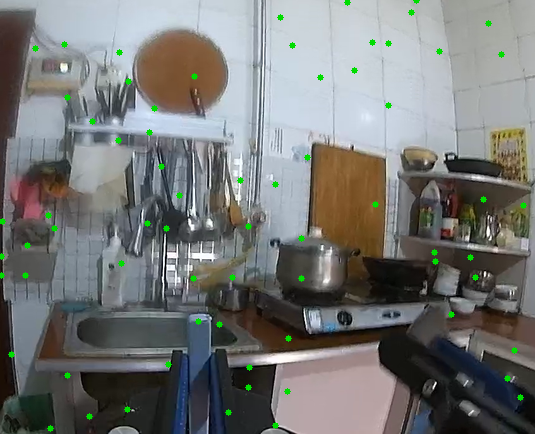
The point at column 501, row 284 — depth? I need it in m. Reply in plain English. Maybe 1.74 metres.
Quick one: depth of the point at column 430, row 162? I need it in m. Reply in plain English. It's 1.84 metres away.
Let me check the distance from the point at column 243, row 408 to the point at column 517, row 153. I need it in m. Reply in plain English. Straight line: 2.22 metres.
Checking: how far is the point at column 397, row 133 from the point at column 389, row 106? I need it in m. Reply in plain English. It's about 0.14 metres.
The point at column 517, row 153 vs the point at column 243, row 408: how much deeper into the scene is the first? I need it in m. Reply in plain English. Around 1.69 metres, I think.
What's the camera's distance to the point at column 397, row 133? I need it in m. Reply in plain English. It's roughly 1.93 metres from the lens.
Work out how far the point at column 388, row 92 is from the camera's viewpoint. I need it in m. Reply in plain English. I'd estimate 1.91 metres.
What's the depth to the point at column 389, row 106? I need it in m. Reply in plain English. Around 1.91 metres.
